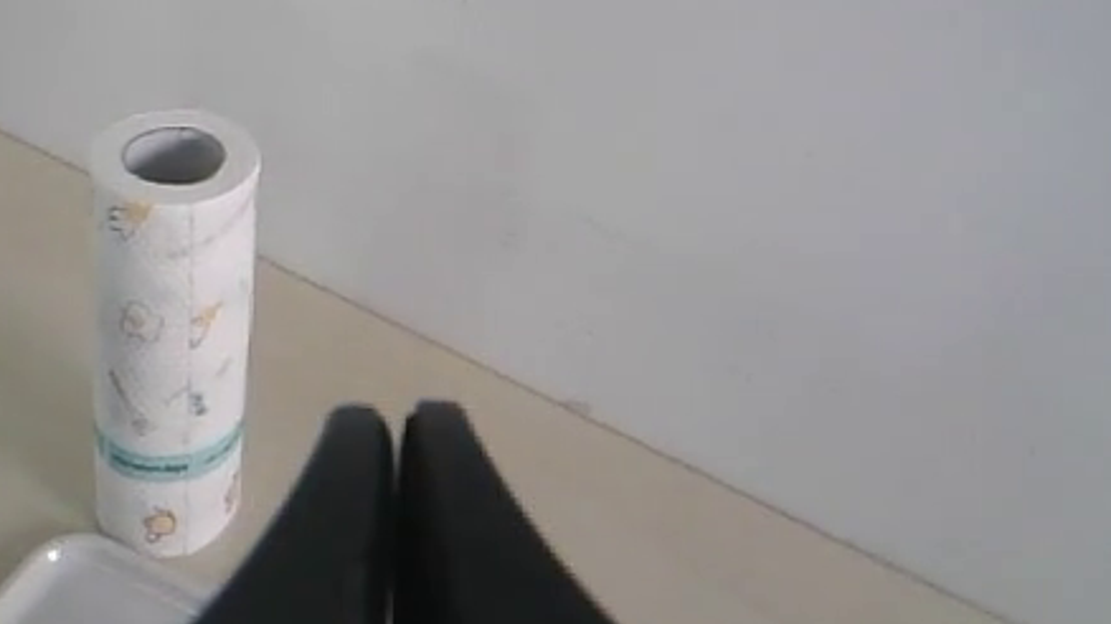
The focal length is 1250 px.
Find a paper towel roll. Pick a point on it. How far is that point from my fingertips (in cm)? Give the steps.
Where the fingertips would meet: pixel (403, 494), depth ≈ 12.0 cm
Paper towel roll: pixel (173, 173), depth ≈ 63.3 cm
Forward = object depth - fingertip depth = 63.3 - 12.0 = 51.3 cm
Right of the fingertips ≈ -11.9 cm
Down from the fingertips ≈ -2.6 cm
Straight-line distance = √(forward² + right² + down²) = √(51.3² + (-11.9)² + (-2.6)²) = 52.7 cm
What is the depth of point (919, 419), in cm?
70.6
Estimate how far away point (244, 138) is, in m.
0.625
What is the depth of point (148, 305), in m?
0.607
